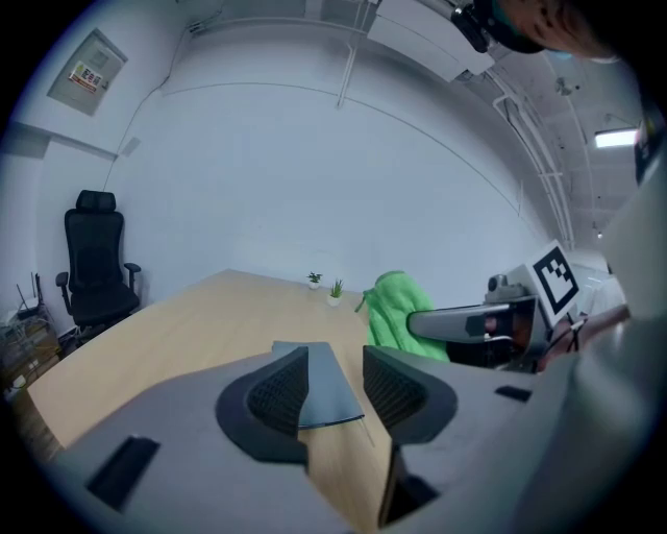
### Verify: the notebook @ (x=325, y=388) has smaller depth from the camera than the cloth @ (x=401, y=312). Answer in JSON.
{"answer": false}

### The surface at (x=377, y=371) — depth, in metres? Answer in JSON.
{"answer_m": 0.090}

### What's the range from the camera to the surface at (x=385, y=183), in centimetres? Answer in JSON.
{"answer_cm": 98.6}

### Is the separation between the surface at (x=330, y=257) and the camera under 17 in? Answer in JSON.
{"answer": false}

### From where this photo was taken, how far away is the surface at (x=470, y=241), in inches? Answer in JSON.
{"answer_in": 46.4}

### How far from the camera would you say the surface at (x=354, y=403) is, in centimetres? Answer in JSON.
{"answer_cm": 23.6}

